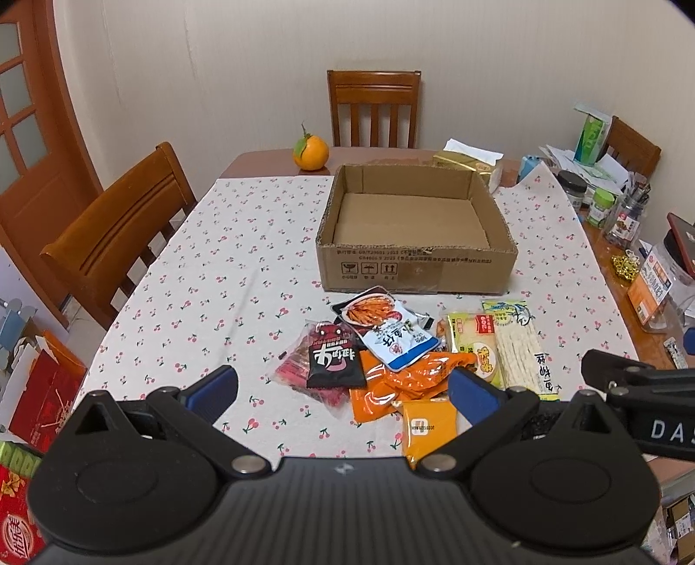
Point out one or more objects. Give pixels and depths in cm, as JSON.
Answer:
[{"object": "tissue box", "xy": [471, 165], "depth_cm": 56.9}, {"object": "long fish-strip pack", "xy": [521, 348], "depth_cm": 34.0}, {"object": "blue-and-white pack", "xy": [387, 330], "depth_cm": 34.1}, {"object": "shallow empty cardboard box", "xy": [415, 265], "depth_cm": 38.4}, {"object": "yellow bread pack", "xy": [476, 348], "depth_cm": 32.3}, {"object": "cherry-print cloth", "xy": [217, 270], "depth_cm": 47.2}]

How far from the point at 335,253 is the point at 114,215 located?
449 millimetres

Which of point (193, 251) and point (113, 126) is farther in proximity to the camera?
point (113, 126)

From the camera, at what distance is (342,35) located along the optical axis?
1.021 meters

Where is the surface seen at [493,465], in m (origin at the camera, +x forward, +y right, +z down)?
(0.055, 0.031, 0.036)

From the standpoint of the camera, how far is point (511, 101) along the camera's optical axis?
111.6 centimetres

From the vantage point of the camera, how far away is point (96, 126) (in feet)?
4.331

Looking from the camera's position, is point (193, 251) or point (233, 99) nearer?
point (193, 251)

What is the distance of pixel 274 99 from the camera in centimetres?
126.0

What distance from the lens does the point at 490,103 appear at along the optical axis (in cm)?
115.1

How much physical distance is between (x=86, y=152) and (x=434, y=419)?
2.203 meters

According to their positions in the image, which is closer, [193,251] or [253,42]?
[193,251]

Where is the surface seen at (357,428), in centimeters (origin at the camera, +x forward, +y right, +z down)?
(30.1, 1.3, 13.5)

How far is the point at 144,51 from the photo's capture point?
102.6 centimetres

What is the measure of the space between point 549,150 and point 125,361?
156.9 centimetres

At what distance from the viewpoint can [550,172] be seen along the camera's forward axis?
524 mm

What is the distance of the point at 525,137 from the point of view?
122.7 centimetres

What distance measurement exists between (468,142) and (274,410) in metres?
1.442
